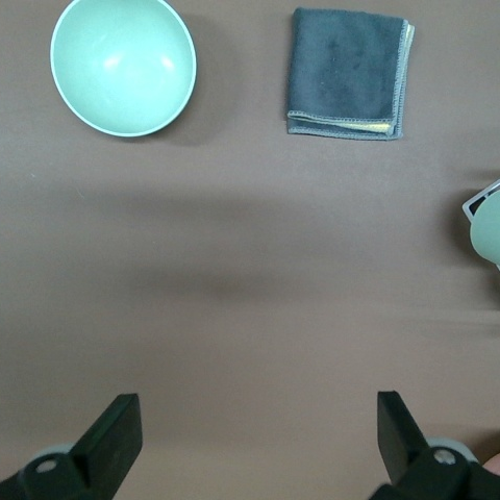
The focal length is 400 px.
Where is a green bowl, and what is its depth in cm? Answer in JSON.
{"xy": [123, 56], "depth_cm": 41.2}
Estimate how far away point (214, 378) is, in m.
0.492
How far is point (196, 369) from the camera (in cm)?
48.9
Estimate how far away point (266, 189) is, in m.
0.451
